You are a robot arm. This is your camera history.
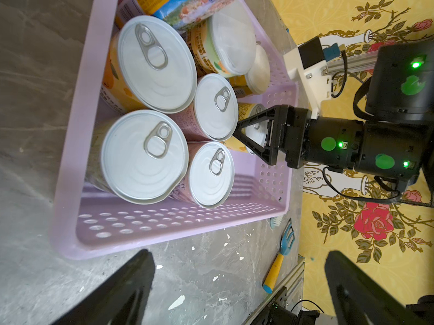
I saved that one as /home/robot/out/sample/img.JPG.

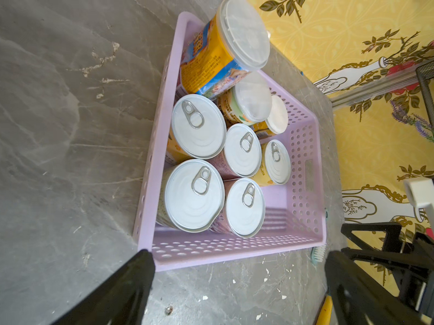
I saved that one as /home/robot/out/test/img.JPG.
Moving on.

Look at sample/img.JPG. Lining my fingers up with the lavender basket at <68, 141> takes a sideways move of 92 millimetres left.
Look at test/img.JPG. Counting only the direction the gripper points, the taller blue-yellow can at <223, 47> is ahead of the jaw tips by 133 millimetres.
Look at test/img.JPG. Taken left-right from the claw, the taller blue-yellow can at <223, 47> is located 13 millimetres left.
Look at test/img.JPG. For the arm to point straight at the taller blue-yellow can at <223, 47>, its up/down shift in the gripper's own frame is 98 millimetres up.
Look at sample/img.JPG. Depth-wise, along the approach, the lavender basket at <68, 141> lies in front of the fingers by 30 millimetres.
